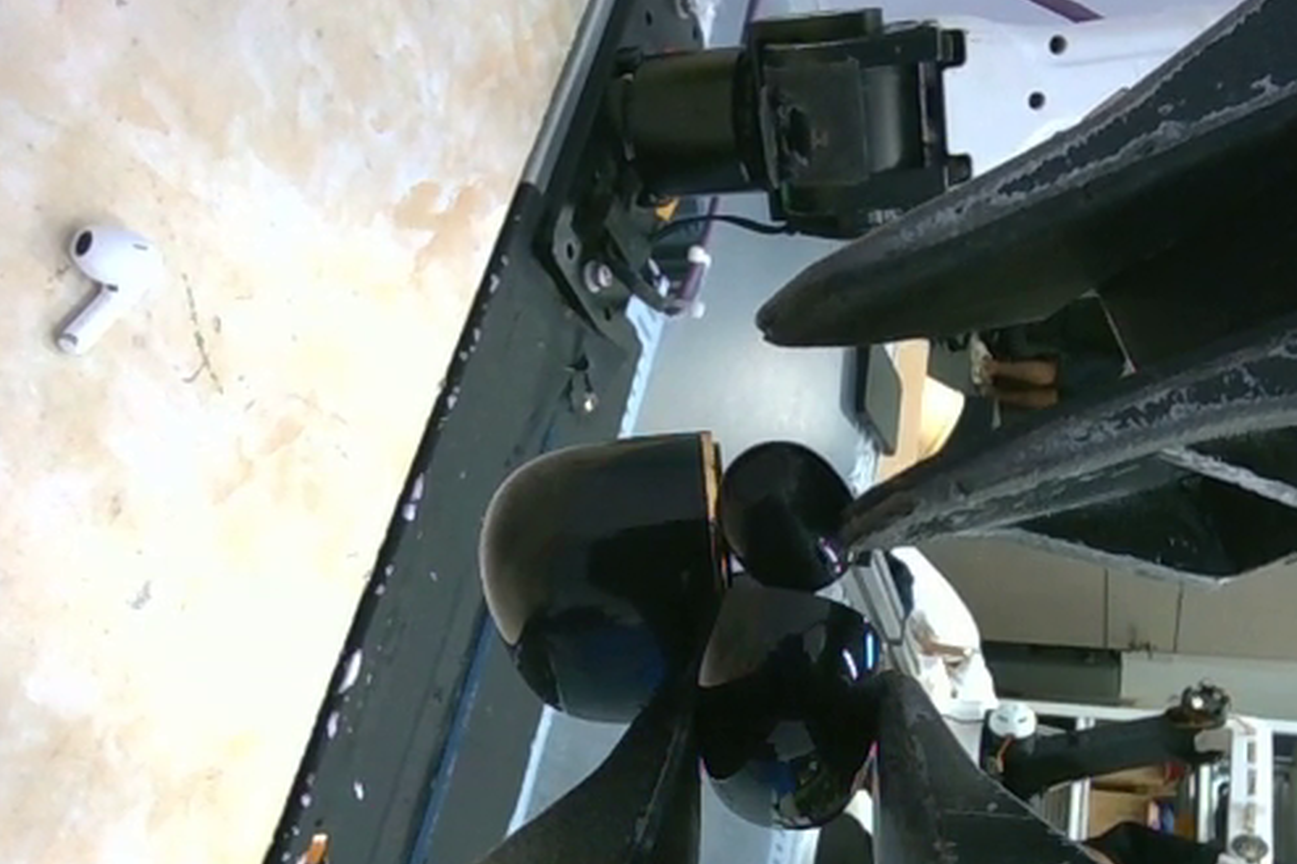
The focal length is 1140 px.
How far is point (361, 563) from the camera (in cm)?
36.4
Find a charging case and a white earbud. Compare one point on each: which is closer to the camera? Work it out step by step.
Charging case: at (594, 571), depth ≈ 13.2 cm
White earbud: at (103, 271), depth ≈ 25.9 cm
Compare the depths: 13.2 < 25.9
Closer to the camera: charging case
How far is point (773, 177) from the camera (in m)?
0.49
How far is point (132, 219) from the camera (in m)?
0.28
